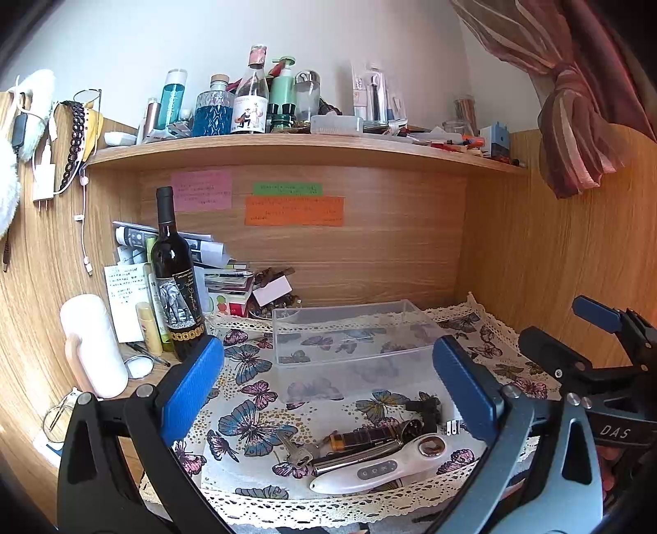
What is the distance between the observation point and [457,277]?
1.998ft

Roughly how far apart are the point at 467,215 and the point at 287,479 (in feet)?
2.091

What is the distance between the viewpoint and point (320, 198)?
0.516 meters

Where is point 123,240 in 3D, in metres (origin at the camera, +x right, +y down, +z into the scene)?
(-0.370, -0.045, 0.343)

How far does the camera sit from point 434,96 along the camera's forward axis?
0.496 meters

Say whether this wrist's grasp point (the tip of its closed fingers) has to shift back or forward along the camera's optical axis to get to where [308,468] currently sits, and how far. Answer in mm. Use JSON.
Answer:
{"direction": "forward", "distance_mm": 73}

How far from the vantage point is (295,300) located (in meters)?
0.514

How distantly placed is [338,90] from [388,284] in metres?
0.470

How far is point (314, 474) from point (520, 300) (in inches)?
18.04

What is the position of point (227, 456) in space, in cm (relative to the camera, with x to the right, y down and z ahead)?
(-11.2, 21.2, 20.2)

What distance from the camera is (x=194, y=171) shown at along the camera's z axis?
453 mm

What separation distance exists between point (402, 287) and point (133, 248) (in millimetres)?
596

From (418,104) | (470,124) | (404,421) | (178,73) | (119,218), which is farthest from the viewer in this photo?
(418,104)

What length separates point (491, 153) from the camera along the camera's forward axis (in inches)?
15.13

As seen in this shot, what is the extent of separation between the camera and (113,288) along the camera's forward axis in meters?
0.322

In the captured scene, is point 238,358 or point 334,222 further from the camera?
point 334,222

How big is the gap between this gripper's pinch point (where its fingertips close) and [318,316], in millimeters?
335

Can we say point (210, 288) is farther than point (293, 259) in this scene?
No

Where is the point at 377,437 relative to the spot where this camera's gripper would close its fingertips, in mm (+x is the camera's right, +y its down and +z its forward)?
(57, 164, 108)

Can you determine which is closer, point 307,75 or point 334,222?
point 307,75

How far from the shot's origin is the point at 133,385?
28.1 centimetres

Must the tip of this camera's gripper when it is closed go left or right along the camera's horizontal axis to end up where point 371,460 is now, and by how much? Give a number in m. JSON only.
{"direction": "right", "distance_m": 0.045}

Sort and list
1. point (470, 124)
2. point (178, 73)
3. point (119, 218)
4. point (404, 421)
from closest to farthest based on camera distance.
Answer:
point (404, 421), point (178, 73), point (119, 218), point (470, 124)

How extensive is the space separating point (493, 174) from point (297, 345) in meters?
0.504

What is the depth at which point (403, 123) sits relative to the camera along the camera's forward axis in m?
0.279

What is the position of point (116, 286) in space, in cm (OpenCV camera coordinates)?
(-37.4, 3.8, 32.5)

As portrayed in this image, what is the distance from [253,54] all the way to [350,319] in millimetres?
507
